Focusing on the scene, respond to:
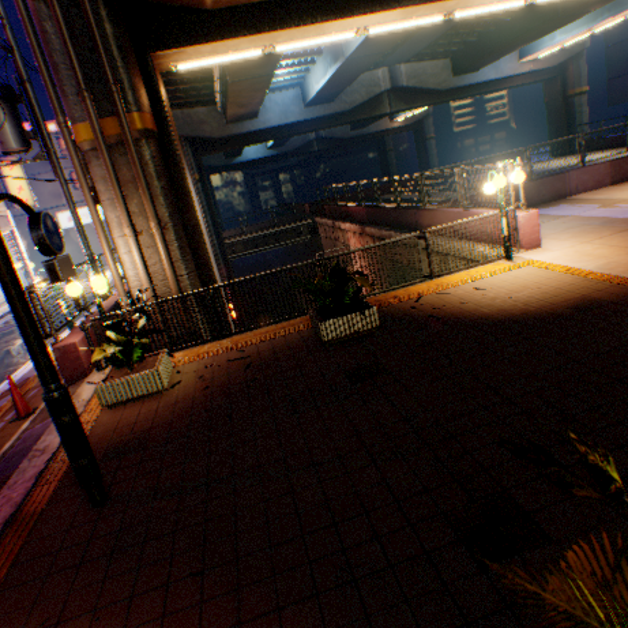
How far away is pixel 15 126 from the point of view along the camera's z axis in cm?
1159

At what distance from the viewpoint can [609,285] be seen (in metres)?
7.46

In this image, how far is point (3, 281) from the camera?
4130 millimetres

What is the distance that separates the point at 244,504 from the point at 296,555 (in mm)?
897

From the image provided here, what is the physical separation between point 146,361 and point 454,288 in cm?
630

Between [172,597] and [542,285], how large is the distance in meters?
7.66

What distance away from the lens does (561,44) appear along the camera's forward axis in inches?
1111

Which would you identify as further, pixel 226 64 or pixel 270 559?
pixel 226 64

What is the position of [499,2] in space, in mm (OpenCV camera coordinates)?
(4927, -8316, 11176)

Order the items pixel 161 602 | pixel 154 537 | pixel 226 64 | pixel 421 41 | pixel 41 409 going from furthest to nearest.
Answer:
1. pixel 421 41
2. pixel 226 64
3. pixel 41 409
4. pixel 154 537
5. pixel 161 602

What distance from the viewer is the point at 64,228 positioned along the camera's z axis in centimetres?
3894

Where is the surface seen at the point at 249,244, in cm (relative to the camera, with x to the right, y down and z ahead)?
(-527, -581, 3563)

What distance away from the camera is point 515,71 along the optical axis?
31562 mm

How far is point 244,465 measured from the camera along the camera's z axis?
4976mm

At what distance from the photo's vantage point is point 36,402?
29.4ft

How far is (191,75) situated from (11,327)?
14.6m

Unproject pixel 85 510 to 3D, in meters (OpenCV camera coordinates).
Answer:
(-2.49, 2.12, 4.87)

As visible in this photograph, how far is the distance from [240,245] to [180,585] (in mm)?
33175

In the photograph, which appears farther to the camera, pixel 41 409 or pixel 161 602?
pixel 41 409

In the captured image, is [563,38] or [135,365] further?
[563,38]

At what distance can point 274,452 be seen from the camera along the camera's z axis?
506 centimetres

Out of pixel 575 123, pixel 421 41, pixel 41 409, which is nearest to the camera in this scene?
pixel 41 409

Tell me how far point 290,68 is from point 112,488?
24248 mm
